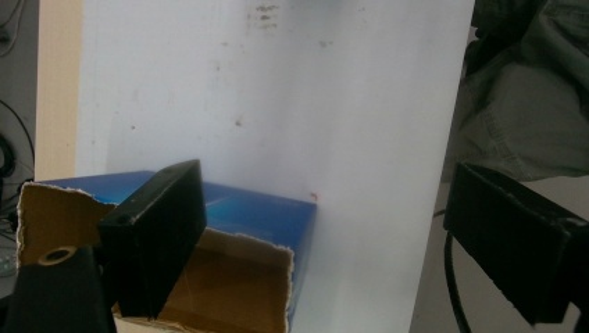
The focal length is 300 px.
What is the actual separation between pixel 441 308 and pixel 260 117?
95.7cm

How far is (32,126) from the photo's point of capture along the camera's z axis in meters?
1.238

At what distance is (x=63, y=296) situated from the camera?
0.055m

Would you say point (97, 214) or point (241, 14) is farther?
point (241, 14)

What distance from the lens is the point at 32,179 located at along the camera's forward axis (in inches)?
49.02

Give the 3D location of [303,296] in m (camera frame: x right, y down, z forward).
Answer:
(0.011, 0.171, 0.398)

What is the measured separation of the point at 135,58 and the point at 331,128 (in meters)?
0.283

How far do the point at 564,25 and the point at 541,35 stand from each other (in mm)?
26

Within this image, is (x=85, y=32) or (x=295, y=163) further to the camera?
(x=85, y=32)

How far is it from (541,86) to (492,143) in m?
0.099

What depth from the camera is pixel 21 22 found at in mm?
1212

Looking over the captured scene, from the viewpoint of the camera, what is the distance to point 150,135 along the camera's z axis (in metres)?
0.415

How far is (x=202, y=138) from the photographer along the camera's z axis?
1.317ft

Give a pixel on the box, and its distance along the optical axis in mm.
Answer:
[256, 214], 295 mm

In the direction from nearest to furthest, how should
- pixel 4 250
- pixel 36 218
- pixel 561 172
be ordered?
pixel 36 218, pixel 561 172, pixel 4 250

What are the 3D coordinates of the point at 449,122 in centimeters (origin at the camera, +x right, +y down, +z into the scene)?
(17.9, -5.1, 34.8)

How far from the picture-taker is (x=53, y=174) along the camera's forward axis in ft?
1.540

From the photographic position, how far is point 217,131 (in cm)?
39.7
